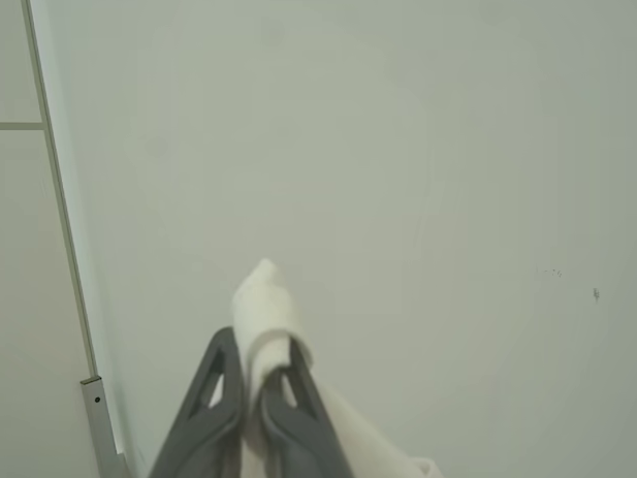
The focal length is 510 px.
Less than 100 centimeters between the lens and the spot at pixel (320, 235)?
Yes
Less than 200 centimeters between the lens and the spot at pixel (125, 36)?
Yes
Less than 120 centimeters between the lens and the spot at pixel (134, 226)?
Yes
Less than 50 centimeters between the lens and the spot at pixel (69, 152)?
No
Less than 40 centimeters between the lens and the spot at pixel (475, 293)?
No
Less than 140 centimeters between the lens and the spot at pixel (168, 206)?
Yes
